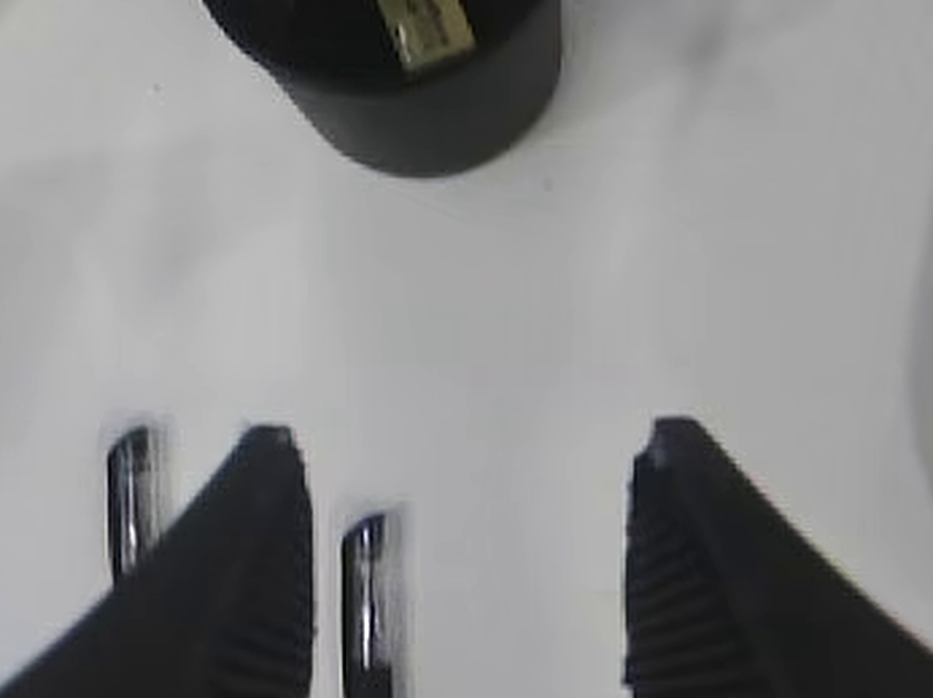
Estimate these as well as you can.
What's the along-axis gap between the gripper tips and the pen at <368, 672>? 0.161 metres forward.
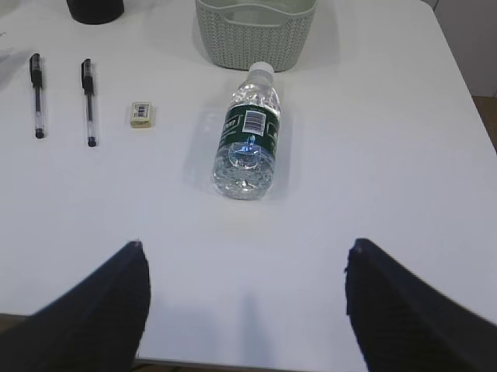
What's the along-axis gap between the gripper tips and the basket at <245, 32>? 0.387 metres forward.
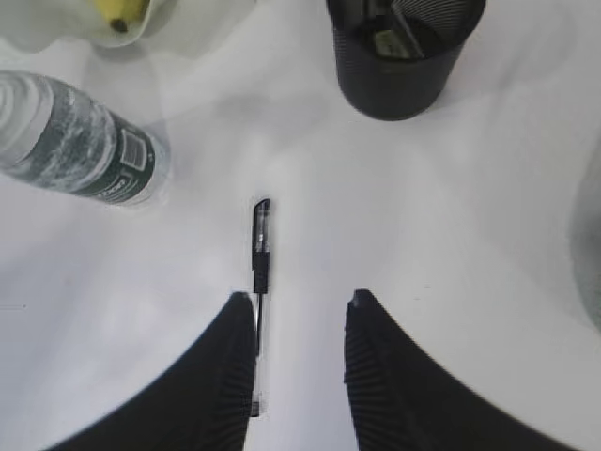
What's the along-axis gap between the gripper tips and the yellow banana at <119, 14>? 0.252 metres forward.
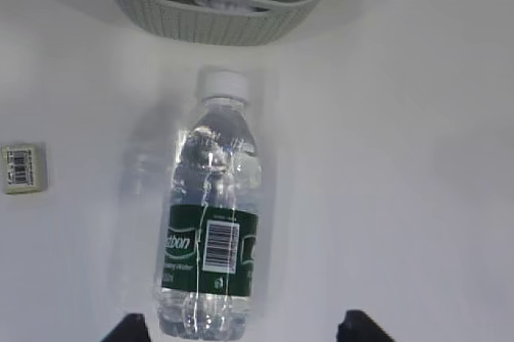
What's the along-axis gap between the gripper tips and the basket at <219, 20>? 0.243 metres forward.
